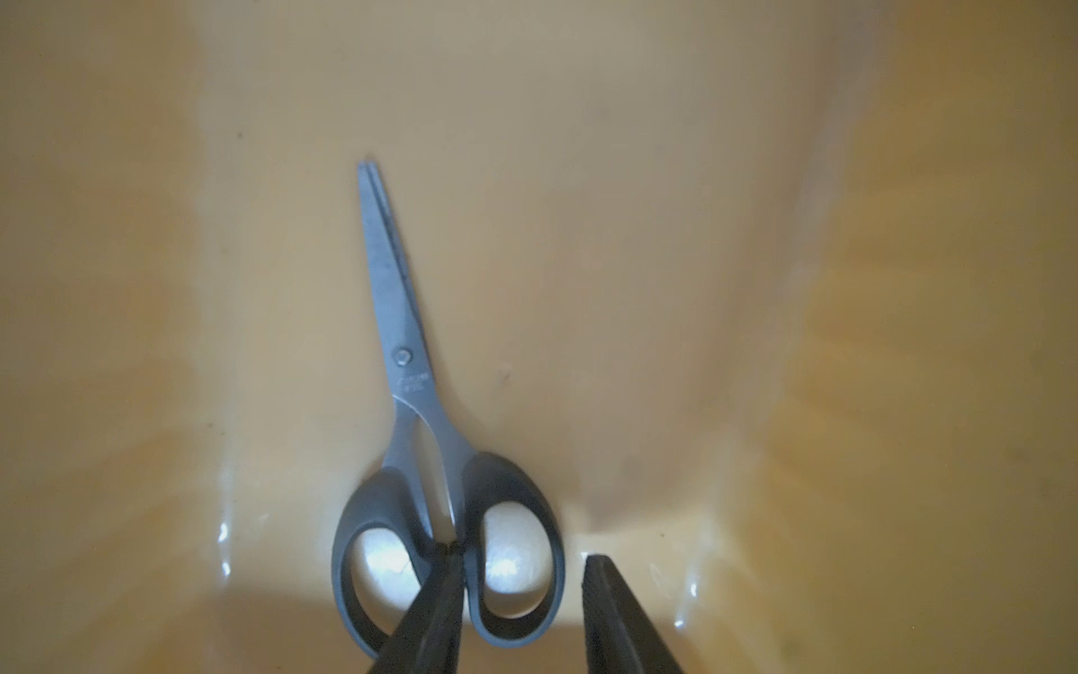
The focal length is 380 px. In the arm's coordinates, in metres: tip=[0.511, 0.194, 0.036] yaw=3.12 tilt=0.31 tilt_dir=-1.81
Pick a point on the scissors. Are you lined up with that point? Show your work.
Scissors: pixel (484, 478)
Spot straight below the gripper: (521, 538)
Error right in the picture ≈ -0.010 m
Error up in the picture ≈ 0.018 m
Picture right, in the arm's axes = (cos(yaw), sin(yaw)) = (cos(3.12), sin(3.12)) = (-1.000, 0.022)
Picture up, in the arm's axes = (-sin(yaw), cos(yaw)) = (-0.022, -1.000)
Move = error right × picture right + error up × picture up = -0.010 × (-1.000, 0.022) + 0.018 × (-0.022, -1.000) = (0.010, -0.018) m
Target = tip + move = (0.511, 0.194) + (0.010, -0.018) = (0.521, 0.176) m
Distance to move = √(0.010² + (-0.018)²) = 0.021 m
Lined up (within 0.02 m)? 0.021 ≥ 0.02, so no
